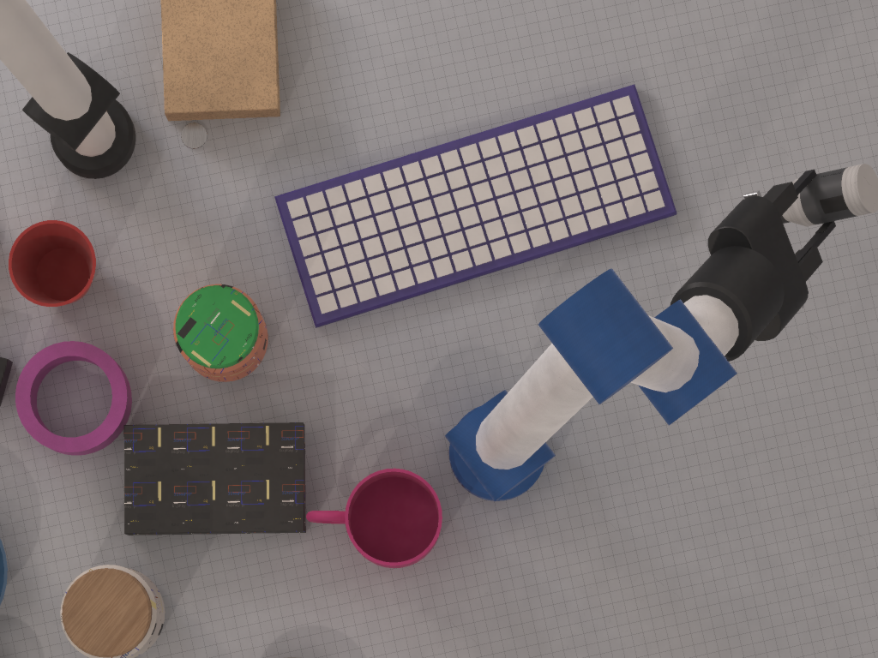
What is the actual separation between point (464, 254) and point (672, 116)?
0.241 metres

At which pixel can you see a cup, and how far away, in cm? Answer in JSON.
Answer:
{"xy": [52, 263], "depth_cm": 286.1}

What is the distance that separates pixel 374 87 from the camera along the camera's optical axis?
2.884 m

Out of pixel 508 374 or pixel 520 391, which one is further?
pixel 508 374

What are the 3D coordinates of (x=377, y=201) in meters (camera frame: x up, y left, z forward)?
(0.120, 0.058, 2.856)

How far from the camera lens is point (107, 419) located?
2803 millimetres

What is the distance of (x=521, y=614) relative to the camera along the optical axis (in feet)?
9.299

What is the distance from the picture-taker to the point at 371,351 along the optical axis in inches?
112.55

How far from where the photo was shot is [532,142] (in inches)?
112.71

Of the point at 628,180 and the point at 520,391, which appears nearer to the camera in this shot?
the point at 520,391

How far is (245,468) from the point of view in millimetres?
2808

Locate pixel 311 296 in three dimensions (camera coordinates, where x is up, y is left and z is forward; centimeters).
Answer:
(3.1, 12.0, 285.0)

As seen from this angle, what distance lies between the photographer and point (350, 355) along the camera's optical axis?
2.858m

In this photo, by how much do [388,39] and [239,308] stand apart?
32.5cm

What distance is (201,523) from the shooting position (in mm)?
2802

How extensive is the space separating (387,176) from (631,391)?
30.7cm

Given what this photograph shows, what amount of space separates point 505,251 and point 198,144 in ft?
1.015
